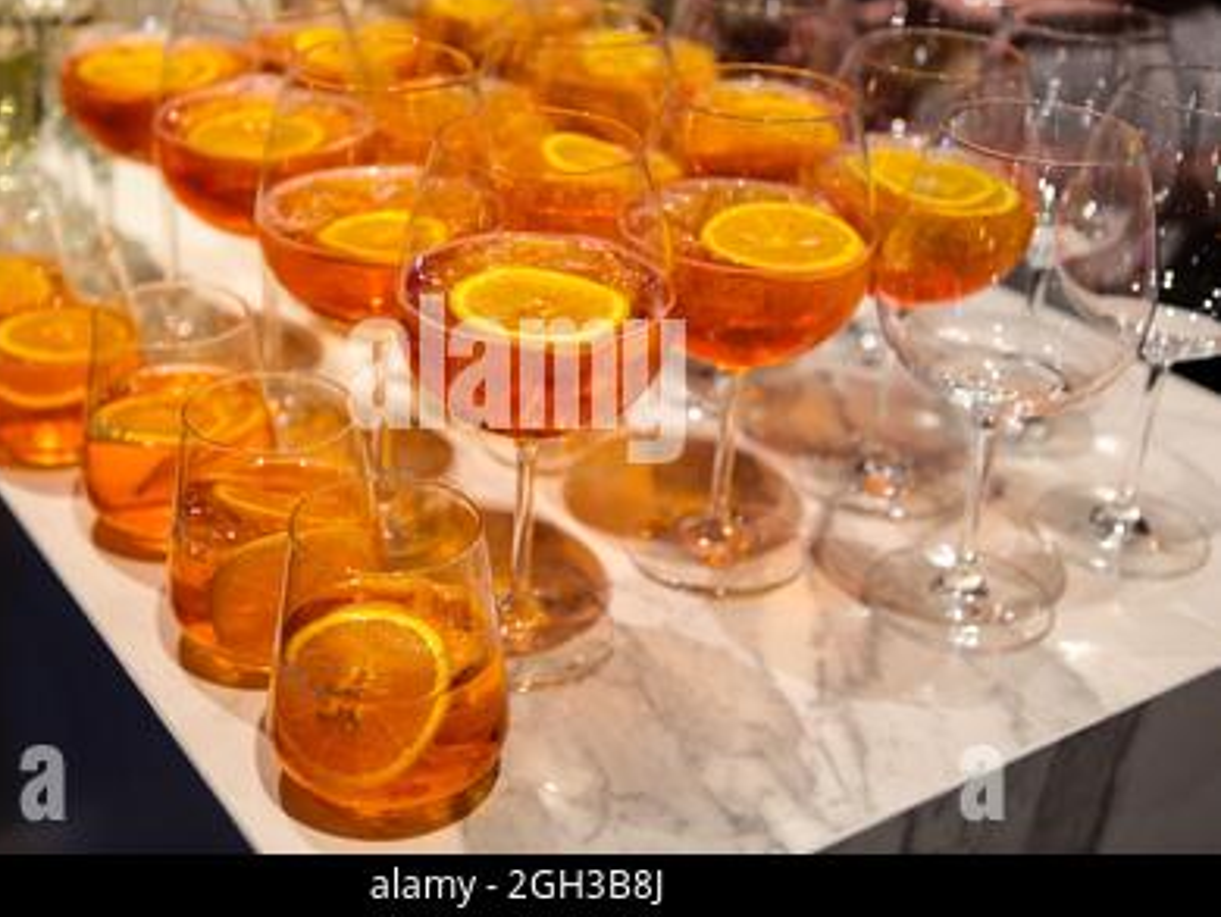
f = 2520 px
Q1. Estimate the actual length of the tall wine glass at column 536, row 330. Round it. Answer in a sentence.
A1. The overall length of the tall wine glass at column 536, row 330 works out to 8 inches.

Q2. Estimate the actual length of the empty wine glass at column 1009, row 333. Round it. Answer in a sentence.
A2. The overall length of the empty wine glass at column 1009, row 333 works out to 8 inches.

Q3. Estimate the actual length of the orange cocktail drink at column 386, row 661. Round it. Answer in a sentence.
A3. The overall length of the orange cocktail drink at column 386, row 661 works out to 5 inches.

Q4. Does the tall wine glass at column 536, row 330 measure wider than 4.8 inches across? (Y/N)
A4. N

Q5. I'm trying to tell which is farther from the camera, the empty wine glass at column 1009, row 333 or the orange cocktail drink at column 386, row 661. Answer in a sentence.
A5. Ranking the empty wine glass at column 1009, row 333 and the orange cocktail drink at column 386, row 661 by depth, the farther comes out as the empty wine glass.

Q6. What gripper opening do I need for the orange cocktail drink at column 386, row 661? Round it. Answer in a sentence.
A6. The estimated width of the orange cocktail drink at column 386, row 661 is 3 inches.

Q7. Judging by the image, how wide do you think the empty wine glass at column 1009, row 333 is? Round it. Answer in a sentence.
A7. The empty wine glass at column 1009, row 333 measures 4 inches across.

